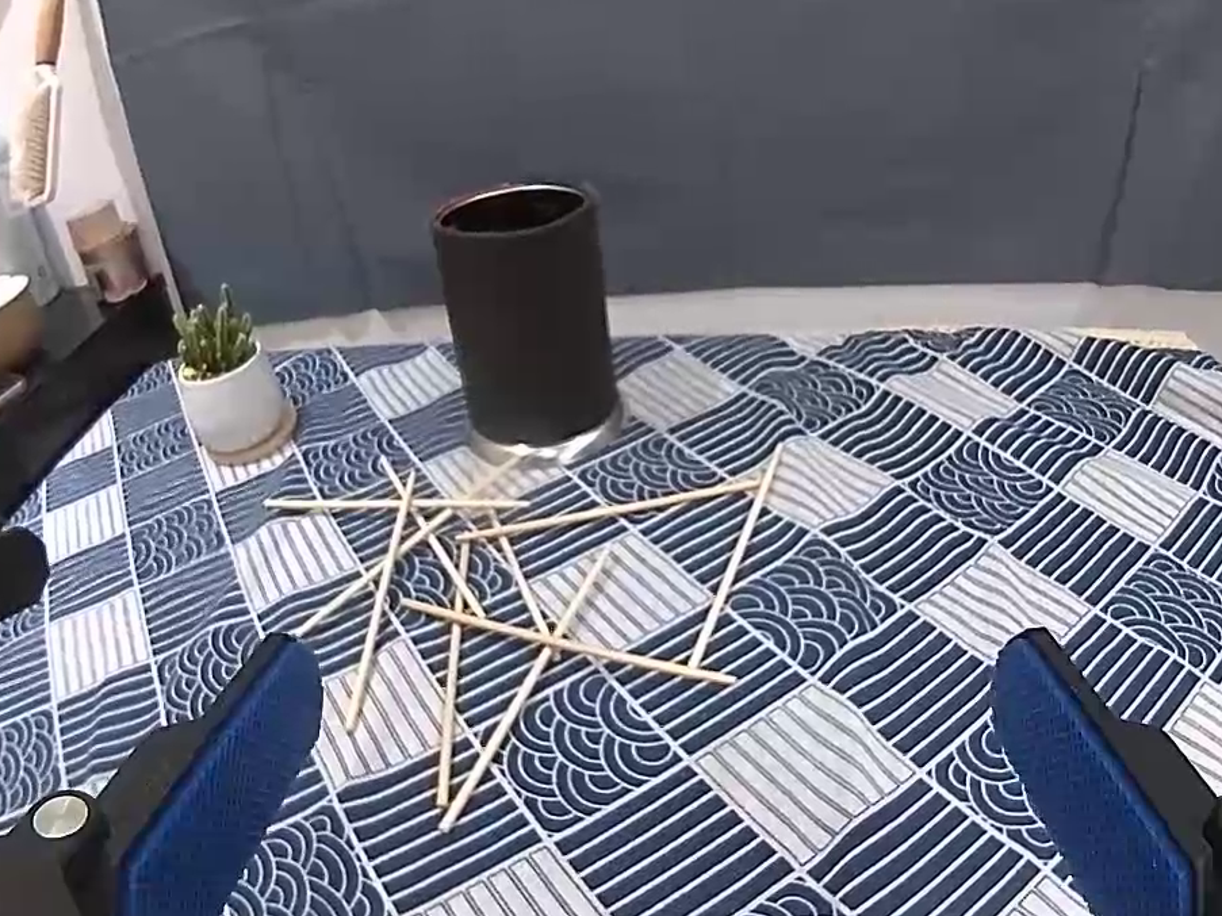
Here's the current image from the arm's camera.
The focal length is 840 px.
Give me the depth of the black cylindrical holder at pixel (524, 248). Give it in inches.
Around 19 inches.
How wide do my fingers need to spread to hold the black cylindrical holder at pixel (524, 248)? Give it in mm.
Roughly 99 millimeters.
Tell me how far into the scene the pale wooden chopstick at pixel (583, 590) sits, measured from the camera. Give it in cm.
Around 45 centimeters.
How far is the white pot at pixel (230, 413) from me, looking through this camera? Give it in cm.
The white pot at pixel (230, 413) sits about 56 centimeters away.
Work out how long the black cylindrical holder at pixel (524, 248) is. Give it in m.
It's 0.18 meters long.
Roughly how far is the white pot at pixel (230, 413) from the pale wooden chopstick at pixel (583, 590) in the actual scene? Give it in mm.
About 311 millimeters.
